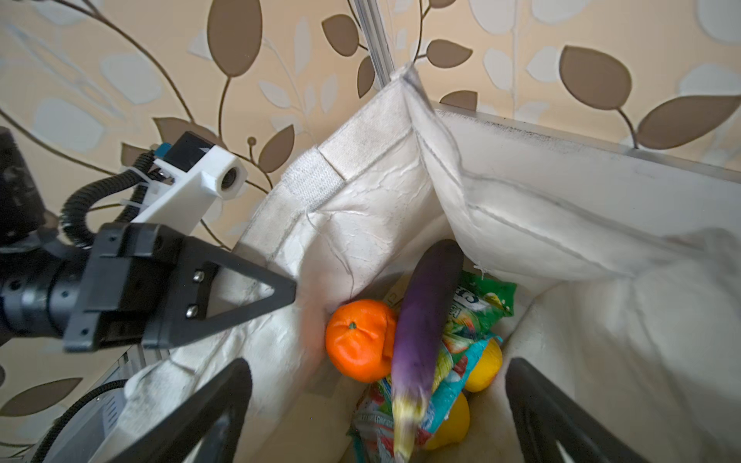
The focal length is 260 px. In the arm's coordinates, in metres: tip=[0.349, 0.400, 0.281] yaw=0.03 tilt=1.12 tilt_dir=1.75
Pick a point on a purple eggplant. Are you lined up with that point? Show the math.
Purple eggplant: pixel (425, 320)
Where the gripper would land if it went straight down: (421, 396)
Error right in the picture ≈ 0.006 m
Error up in the picture ≈ 0.048 m
Picture right, in the arm's axes = (cos(yaw), sin(yaw)) = (cos(0.03), sin(0.03)) = (1.000, 0.030)
Picture up, in the arm's axes = (-sin(yaw), cos(yaw)) = (-0.030, 1.000)
Move = error right × picture right + error up × picture up = 0.006 × (1.000, 0.030) + 0.048 × (-0.030, 1.000) = (0.005, 0.048) m
Target = tip + move = (0.349, 0.400) + (0.005, 0.048) = (0.354, 0.448) m
Distance to move = √(0.005² + 0.048²) = 0.048 m
Lined up (within 0.02 m)? 0.048 ≥ 0.02, so no
